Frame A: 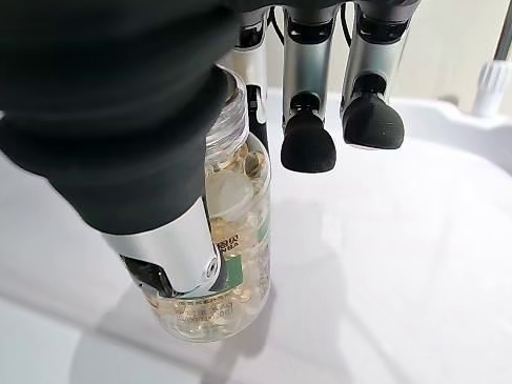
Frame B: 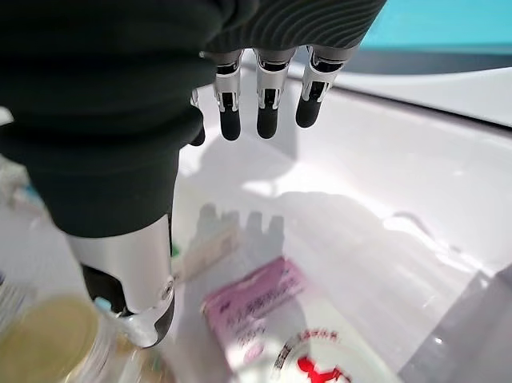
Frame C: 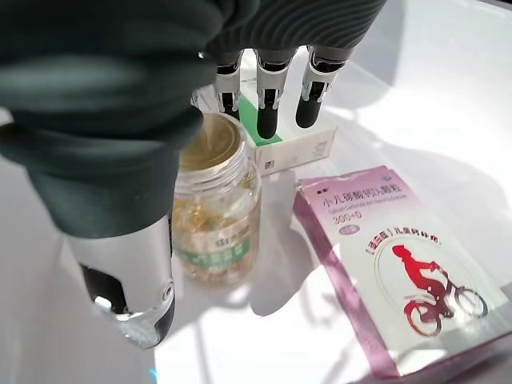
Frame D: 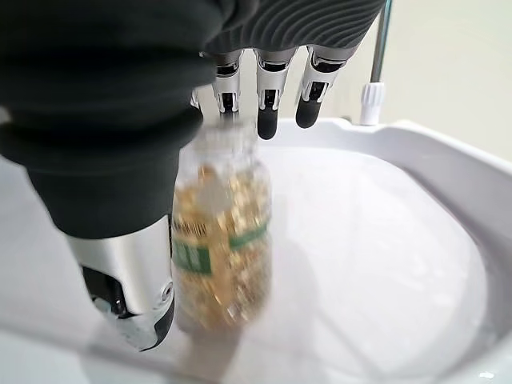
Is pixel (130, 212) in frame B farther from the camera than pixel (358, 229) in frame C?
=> no
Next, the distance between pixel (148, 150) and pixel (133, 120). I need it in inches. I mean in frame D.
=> 0.2 inches
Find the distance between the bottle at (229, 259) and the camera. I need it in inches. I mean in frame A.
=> 4.5 inches
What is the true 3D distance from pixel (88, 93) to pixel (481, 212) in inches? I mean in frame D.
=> 8.8 inches
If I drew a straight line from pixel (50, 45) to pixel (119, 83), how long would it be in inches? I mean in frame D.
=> 0.4 inches
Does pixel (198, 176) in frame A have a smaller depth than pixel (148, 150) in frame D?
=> no
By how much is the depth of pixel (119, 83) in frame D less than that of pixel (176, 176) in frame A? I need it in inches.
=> 0.9 inches
